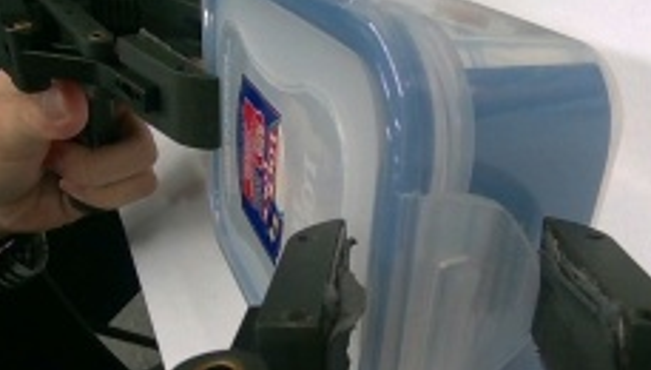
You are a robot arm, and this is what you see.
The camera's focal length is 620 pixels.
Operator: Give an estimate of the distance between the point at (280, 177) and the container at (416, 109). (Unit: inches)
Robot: Just about 2.7 in.
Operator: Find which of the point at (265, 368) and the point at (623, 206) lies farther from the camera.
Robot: The point at (623, 206) lies farther out.
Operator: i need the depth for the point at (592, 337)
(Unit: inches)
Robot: Somewhere near 2.9 in.
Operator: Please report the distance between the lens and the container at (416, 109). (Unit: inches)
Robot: 3.2 in.
